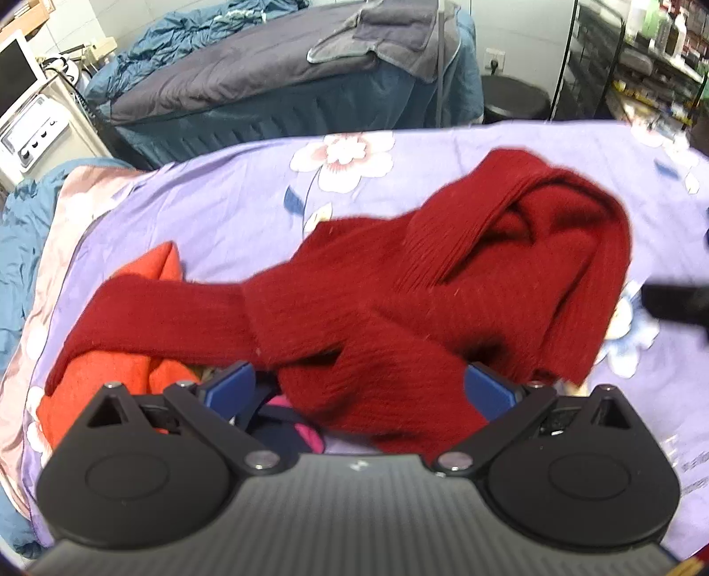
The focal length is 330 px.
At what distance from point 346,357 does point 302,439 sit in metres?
0.115

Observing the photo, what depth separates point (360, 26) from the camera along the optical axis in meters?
0.697

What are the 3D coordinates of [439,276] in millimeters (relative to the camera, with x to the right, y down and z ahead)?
(75, -8, 309)

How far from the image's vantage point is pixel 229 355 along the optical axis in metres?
0.291

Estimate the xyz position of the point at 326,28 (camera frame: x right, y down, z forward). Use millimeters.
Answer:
(-106, -810, 808)

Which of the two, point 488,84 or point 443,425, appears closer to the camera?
point 443,425

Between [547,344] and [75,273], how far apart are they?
0.753m

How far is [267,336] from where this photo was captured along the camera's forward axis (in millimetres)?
292

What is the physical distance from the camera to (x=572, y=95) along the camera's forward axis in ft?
3.008

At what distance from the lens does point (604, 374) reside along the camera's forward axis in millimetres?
283

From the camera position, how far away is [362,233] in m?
0.379

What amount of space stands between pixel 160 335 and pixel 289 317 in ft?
0.429

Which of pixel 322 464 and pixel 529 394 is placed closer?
pixel 322 464

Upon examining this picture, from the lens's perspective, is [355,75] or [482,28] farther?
[482,28]

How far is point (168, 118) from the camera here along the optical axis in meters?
0.982

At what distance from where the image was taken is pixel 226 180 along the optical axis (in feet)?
1.712

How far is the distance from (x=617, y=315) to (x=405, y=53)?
0.731 m

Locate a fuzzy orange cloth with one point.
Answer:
(111, 376)
